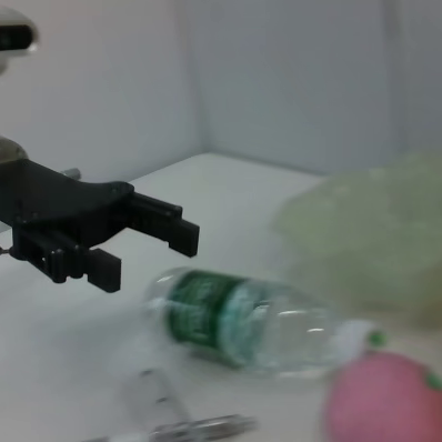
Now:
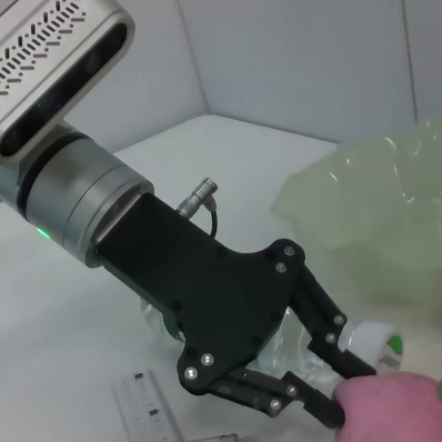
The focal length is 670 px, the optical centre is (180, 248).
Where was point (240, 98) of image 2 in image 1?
[238, 135]
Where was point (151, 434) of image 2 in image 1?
[160, 418]
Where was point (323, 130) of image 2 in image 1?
[316, 164]
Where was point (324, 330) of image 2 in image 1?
moved
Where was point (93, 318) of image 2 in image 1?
[103, 325]
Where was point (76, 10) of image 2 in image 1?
moved
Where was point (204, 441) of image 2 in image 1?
[210, 421]
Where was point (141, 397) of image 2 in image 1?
[150, 389]
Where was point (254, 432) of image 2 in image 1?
[255, 415]
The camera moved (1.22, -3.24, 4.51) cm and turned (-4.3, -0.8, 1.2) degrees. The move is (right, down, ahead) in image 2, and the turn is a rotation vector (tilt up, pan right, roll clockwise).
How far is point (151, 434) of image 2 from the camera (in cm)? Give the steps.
Same point in image 1: (160, 418)
Lens distortion: small
Without the rotation = (160, 418) rotated by (4.3, 0.8, -1.2) degrees = (173, 366)
Parallax in y = 366 − 434 = -68 px
Pixels from centre = 366 − 248 = 118 px
Depth = (focal length × move down − pixels from centre × move ahead) / parallax = (670 × (-3.24) − 118 × 4.51) / (-68) = (-2170.8 − 532.18) / (-68) = -2702.98 / (-68) = 39.7 cm
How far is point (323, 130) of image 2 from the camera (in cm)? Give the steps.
Same point in image 1: (316, 164)
Lens distortion: small
Without the rotation = (316, 164) rotated by (4.3, 0.8, -1.2) degrees = (325, 109)
Parallax in y = 109 − 130 = -21 px
Pixels from centre = 109 − 248 = -139 px
Depth = (focal length × move down − pixels from centre × move ahead) / parallax = (670 × (-3.24) − (-139) × 4.51) / (-21) = (-2170.8 − (-626.89)) / (-21) = -1543.91 / (-21) = 73.5 cm
